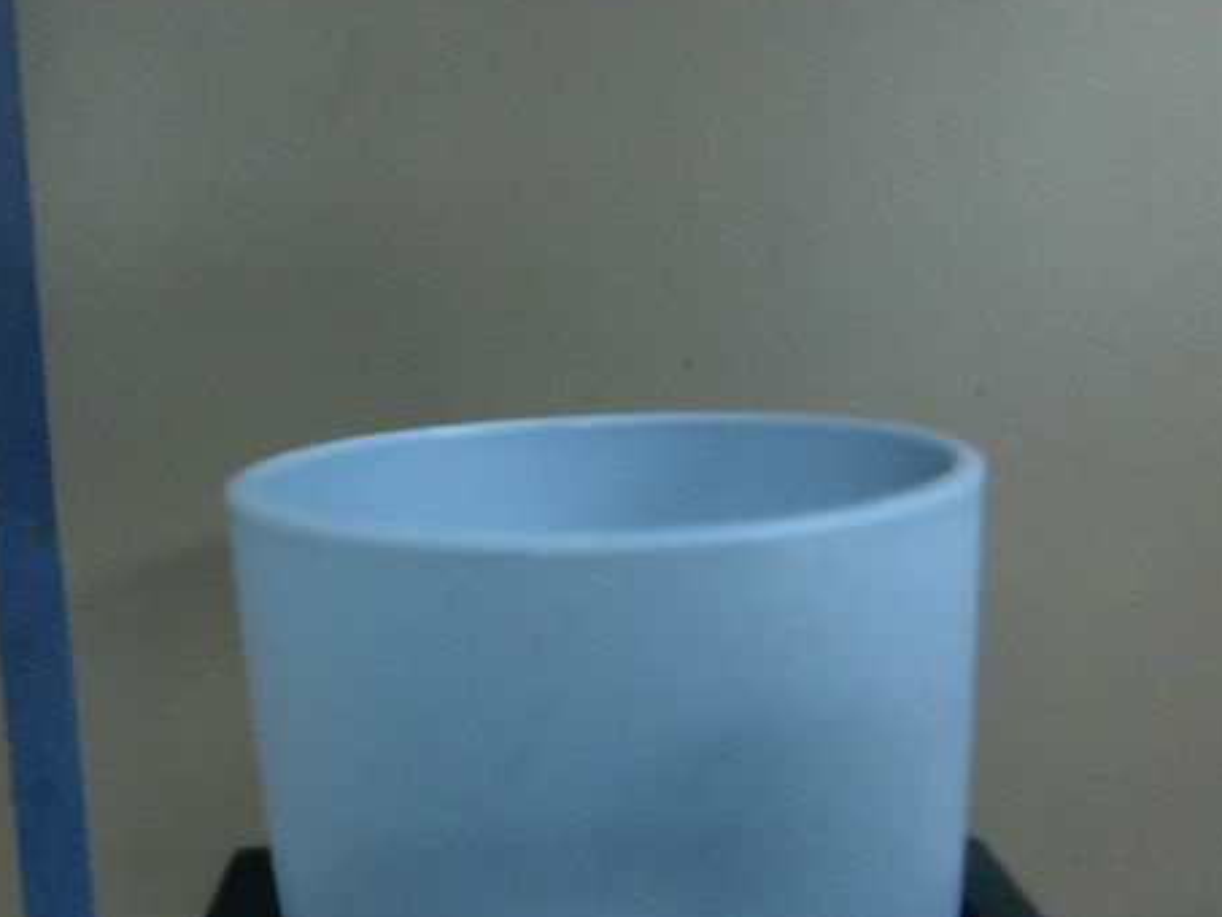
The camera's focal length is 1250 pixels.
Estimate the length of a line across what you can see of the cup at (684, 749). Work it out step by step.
Real span ~ 8.0 cm
Edges: (260, 749), (969, 749)
Span in the image = 969 - 260 = 709 px
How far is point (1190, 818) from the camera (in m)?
0.23
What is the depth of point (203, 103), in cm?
19.9
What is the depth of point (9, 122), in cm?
19.3
